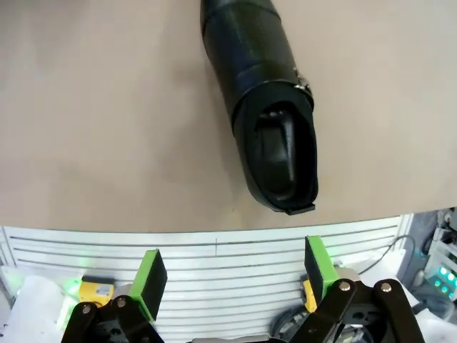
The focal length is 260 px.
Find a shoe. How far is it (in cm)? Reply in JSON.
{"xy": [268, 100], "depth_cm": 19.2}
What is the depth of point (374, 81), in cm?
30.1
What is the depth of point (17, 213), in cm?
27.0
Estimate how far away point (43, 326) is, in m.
0.35
